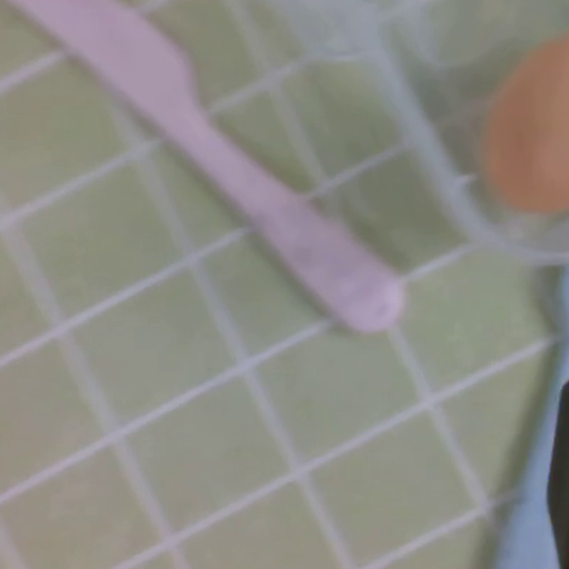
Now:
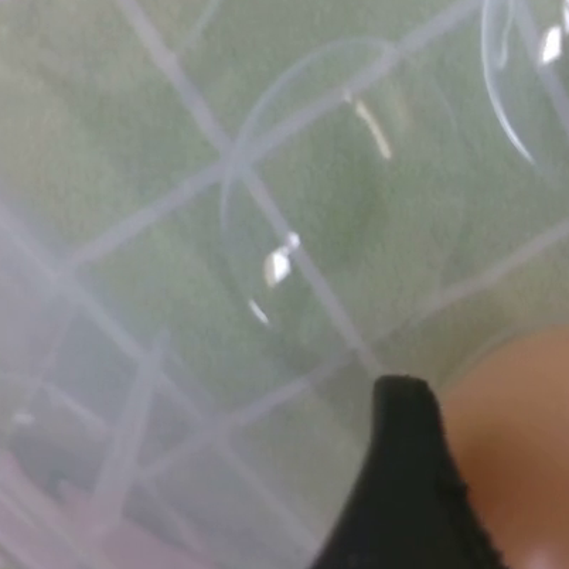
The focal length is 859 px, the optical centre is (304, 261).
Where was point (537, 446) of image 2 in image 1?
[558, 89]
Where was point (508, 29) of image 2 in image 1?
out of view
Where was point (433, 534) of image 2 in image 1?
on the gripper
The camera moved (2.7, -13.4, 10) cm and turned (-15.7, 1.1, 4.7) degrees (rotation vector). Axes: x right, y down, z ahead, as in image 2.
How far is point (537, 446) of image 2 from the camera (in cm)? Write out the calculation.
Same point in image 1: (558, 89)
Lens distortion: small
Without the rotation = (558, 89) rotated by (15.7, -1.1, -4.7) degrees = (539, -198)
Shift in y = -198 − 446 = -644 px
Pixels from centre = -198 − 261 = -459 px
Depth = (focal length × move down − pixels from centre × move ahead) / shift = (859 × (-13.4) − (-459) × 10) / (-644) = (-11510.6 − (-4590)) / (-644) = -6920.6 / (-644) = 10.7 cm
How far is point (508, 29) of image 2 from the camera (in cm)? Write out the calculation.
Same point in image 1: out of view, so can't triangulate
Depth ≈ 13.6 cm
